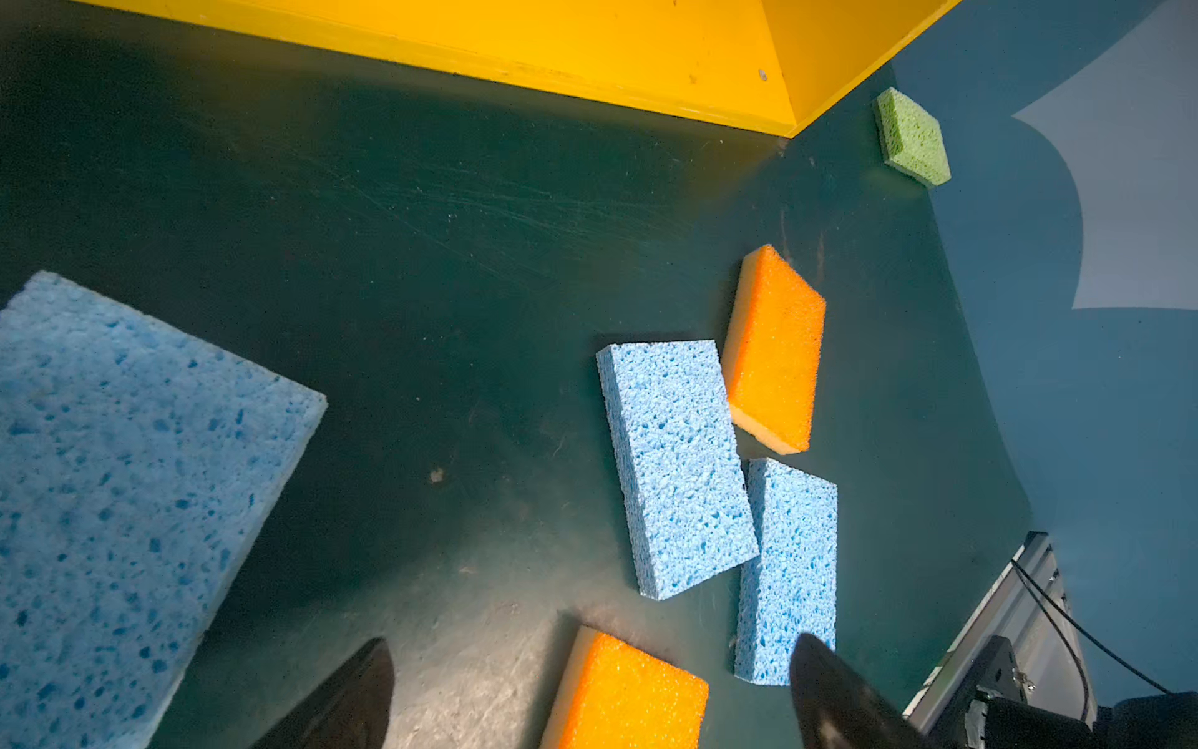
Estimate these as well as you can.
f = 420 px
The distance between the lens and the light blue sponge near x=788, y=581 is 25.1 cm.
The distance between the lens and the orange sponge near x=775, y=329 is 27.3 cm.
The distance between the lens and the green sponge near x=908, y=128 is 44.1 cm.
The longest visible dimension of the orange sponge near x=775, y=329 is 11.8 cm.
